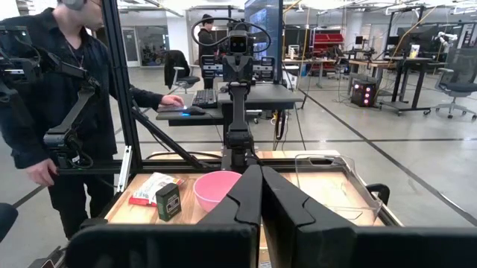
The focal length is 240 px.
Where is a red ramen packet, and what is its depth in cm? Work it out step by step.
Position in the image: (143, 197)
Edges: (136, 204), (170, 176)
Span in pixels = sqrt((170 - 136)^2 + (204 - 176)^2) = 44 px
True span: about 12.4 cm
Depth = focal length * true span / span in pixels = 240 * 12.4 / 44 = 67.6 cm
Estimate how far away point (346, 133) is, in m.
3.441
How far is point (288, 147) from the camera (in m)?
2.971
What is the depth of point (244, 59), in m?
0.577
